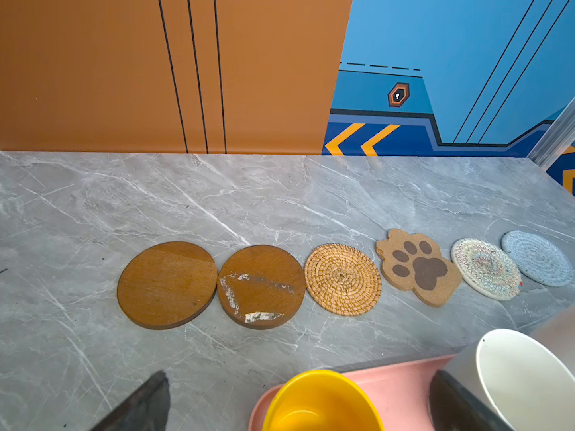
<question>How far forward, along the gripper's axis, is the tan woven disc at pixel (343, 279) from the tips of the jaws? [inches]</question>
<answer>9.2 in</answer>
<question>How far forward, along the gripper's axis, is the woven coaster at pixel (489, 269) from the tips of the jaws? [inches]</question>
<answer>10.9 in</answer>
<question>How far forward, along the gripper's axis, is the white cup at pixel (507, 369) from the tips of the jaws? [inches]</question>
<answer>4.0 in</answer>
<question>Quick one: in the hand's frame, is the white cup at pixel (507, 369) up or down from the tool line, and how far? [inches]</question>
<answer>4.8 in down</answer>
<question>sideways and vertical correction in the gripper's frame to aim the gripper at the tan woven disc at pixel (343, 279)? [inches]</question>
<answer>2.4 in right, then 4.9 in down</answer>
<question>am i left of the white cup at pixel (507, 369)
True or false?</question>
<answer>True</answer>
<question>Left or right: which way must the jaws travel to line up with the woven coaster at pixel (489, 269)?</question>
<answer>Right</answer>
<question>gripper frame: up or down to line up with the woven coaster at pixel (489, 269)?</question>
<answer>Down</answer>
